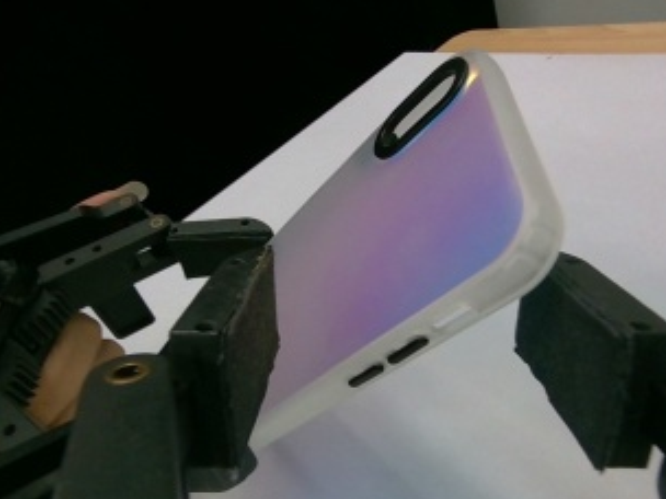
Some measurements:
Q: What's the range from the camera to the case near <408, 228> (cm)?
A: 10.5 centimetres
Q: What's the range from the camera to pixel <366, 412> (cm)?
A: 23.4 centimetres
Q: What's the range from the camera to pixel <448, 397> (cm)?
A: 22.1 centimetres
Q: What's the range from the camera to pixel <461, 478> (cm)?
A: 19.2 centimetres
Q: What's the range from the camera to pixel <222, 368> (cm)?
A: 7.3 centimetres
